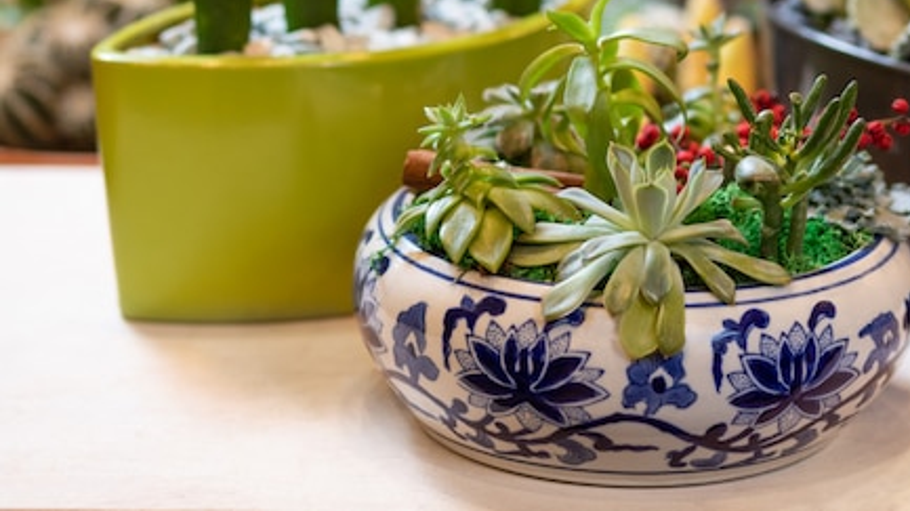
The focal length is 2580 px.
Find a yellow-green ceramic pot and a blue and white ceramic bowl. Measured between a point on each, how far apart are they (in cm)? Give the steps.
Yellow-green ceramic pot: pixel (270, 160), depth ≈ 102.6 cm
Blue and white ceramic bowl: pixel (616, 400), depth ≈ 89.8 cm
Gap in the image plane ≈ 16.0 cm
Depth gap = 102.6 - 89.8 = 12.8 cm
Straight-line distance = √(gap in the image plane² + depth gap²) = √(16.0² + 12.8²) = 20.5 cm
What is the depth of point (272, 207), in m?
1.032
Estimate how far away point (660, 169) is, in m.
0.914
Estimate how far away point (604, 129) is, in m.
0.953
